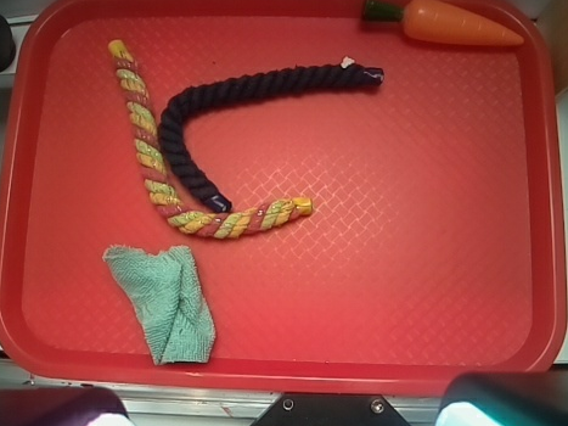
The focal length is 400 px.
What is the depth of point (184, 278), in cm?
26.3
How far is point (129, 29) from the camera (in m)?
0.291
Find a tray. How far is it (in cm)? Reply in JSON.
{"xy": [414, 213], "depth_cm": 27.7}
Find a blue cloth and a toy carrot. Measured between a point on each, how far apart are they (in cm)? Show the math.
Blue cloth: at (168, 301), depth ≈ 25.9 cm
Toy carrot: at (456, 22), depth ≈ 27.5 cm
Offset in the image plane ≈ 28.1 cm
Depth offset = 27.5 - 25.9 = 1.6 cm
Total distance = √(offset in the image plane² + depth offset²) = √(28.1² + 1.6²) = 28.1 cm
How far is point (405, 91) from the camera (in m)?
0.285
